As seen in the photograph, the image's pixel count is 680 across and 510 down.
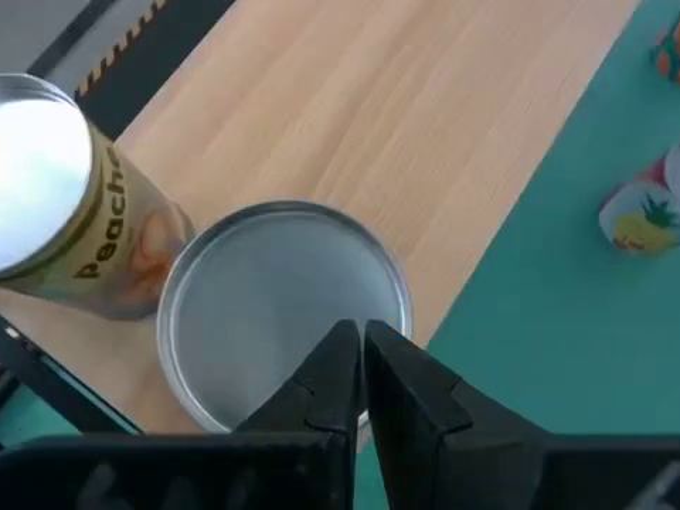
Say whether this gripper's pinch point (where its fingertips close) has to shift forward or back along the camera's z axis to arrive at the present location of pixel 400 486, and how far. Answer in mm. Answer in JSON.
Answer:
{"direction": "back", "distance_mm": 34}

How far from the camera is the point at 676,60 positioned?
402 millimetres

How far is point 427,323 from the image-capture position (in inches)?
8.60

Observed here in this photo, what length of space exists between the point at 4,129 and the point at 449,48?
21.7cm

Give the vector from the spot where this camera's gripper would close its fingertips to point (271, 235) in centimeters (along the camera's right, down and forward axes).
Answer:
(-2.4, -2.5, 1.7)

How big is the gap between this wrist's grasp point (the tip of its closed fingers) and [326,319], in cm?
1.7

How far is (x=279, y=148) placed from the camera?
243 millimetres

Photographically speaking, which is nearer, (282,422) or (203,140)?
(282,422)

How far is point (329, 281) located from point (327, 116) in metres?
0.147

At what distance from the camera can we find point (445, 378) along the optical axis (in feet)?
0.246

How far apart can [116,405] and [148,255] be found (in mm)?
82

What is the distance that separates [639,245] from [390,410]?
0.356 metres

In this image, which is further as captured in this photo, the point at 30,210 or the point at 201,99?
the point at 201,99

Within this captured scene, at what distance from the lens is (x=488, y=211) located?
0.232 metres

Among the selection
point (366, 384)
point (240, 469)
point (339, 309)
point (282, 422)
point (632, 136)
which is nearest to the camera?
point (240, 469)

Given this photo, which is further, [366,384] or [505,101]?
[505,101]

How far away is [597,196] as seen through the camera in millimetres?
388

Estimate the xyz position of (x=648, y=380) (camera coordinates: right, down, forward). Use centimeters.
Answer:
(22.9, 9.4, 34.8)

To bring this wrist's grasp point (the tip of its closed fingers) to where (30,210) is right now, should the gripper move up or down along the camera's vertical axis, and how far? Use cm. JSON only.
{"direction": "up", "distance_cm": 3.3}

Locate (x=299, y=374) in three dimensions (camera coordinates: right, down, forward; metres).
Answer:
(-0.007, 0.020, 0.076)

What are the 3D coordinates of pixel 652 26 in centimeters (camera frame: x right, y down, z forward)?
(28.6, -21.0, 43.2)

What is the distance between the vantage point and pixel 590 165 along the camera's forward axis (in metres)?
0.396

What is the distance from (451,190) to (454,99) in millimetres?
53

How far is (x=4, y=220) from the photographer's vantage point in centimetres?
12.9

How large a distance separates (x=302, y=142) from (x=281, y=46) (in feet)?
0.204

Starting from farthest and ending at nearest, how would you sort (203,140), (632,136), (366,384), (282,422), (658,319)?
1. (632,136)
2. (658,319)
3. (203,140)
4. (366,384)
5. (282,422)

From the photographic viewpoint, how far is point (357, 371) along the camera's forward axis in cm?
7.9
